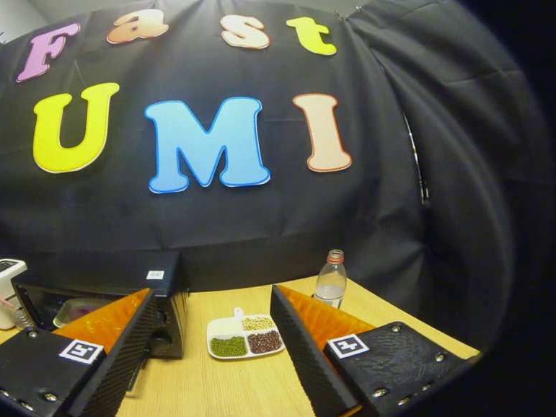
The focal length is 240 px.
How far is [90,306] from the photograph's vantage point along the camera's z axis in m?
0.259

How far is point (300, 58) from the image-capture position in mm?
704

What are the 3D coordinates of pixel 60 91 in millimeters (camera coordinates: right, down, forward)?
(-673, -445, 407)

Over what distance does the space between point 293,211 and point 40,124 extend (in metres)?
0.897

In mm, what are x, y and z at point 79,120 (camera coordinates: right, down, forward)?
(-570, -306, 453)

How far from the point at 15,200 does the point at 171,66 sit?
752 millimetres

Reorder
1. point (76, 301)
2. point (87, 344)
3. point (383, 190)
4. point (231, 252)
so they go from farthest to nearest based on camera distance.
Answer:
point (383, 190), point (231, 252), point (76, 301), point (87, 344)

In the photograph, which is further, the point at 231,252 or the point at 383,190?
the point at 383,190

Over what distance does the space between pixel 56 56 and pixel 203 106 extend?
0.684 m

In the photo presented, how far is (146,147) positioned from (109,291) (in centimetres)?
45.1

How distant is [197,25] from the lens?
1.844ft

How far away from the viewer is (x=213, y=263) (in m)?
0.641

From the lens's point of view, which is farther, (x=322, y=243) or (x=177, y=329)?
(x=322, y=243)

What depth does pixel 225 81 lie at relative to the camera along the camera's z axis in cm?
60.8

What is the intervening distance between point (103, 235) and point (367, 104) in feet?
3.503

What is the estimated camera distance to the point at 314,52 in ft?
2.384

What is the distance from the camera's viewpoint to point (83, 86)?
440 millimetres

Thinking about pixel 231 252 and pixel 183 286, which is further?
pixel 231 252

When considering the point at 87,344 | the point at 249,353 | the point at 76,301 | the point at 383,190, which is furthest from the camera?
the point at 383,190

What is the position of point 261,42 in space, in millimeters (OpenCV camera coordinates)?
(-3, -682, 654)

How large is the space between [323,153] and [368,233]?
0.371m

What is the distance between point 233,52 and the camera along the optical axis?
0.613 metres

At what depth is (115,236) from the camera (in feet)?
1.753
